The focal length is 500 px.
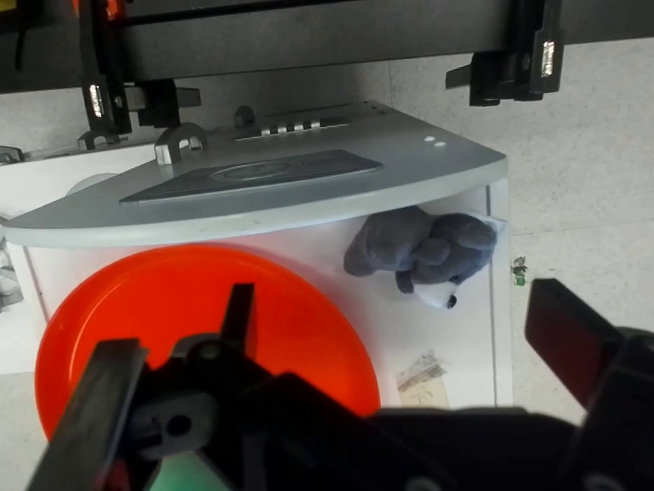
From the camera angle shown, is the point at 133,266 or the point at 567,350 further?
the point at 133,266

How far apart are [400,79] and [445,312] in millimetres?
807

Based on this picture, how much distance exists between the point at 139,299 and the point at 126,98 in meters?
0.141

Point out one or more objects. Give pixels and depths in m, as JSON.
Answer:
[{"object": "grey bear", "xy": [394, 242], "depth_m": 0.210}, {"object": "red plate", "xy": [298, 314], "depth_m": 0.253}]

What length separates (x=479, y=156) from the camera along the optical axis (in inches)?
9.42

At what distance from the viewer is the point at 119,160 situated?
627 millimetres

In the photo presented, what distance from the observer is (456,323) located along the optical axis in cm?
26.2

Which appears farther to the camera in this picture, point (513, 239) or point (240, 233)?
point (513, 239)

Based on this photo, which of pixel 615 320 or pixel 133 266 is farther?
pixel 615 320

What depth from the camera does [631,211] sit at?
106.8 cm

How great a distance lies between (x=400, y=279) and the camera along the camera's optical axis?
0.791 feet

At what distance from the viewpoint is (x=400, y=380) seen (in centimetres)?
27.2

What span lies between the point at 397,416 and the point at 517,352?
1169 mm

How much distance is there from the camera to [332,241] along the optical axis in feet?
0.817

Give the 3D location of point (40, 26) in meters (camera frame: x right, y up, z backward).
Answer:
(-0.192, 0.147, -0.327)

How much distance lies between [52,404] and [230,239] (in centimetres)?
14.0

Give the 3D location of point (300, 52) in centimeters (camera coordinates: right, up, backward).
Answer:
(-1.7, 12.7, -32.8)

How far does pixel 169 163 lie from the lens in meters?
0.398
